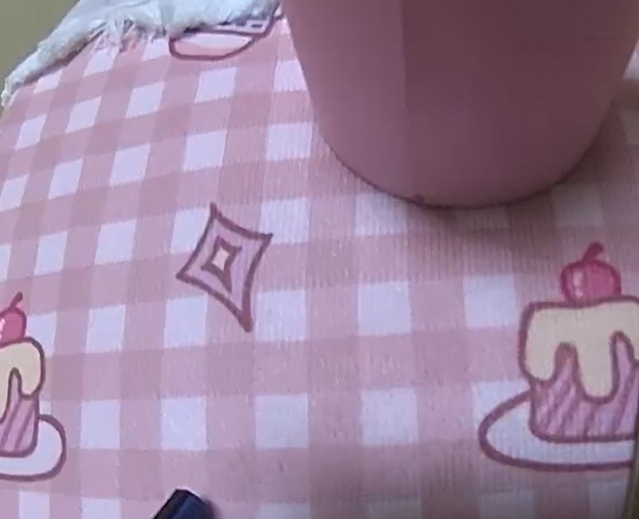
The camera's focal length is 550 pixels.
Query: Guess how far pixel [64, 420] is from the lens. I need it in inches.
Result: Around 5.1 inches.
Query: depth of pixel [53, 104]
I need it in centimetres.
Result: Around 17.4 centimetres.
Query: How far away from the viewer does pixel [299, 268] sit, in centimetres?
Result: Around 13.0 centimetres.
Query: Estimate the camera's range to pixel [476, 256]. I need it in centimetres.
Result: Around 12.3 centimetres.
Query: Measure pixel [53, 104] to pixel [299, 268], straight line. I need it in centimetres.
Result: Around 11.7 centimetres.
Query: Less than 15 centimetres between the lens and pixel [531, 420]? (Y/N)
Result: Y.
